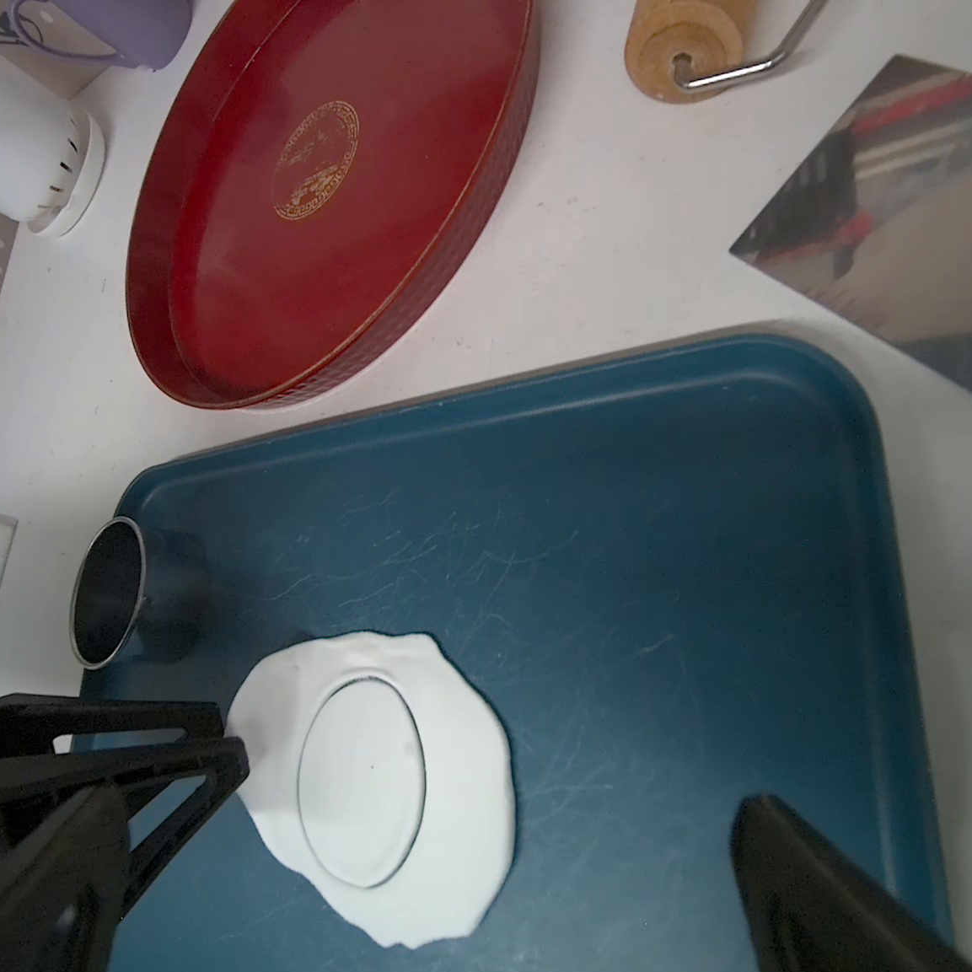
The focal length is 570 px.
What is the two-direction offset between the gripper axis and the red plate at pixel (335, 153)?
71mm left and 108mm up
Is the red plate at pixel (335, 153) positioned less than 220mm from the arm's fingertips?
no
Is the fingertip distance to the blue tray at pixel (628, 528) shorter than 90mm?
no
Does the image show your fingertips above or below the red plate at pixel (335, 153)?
below
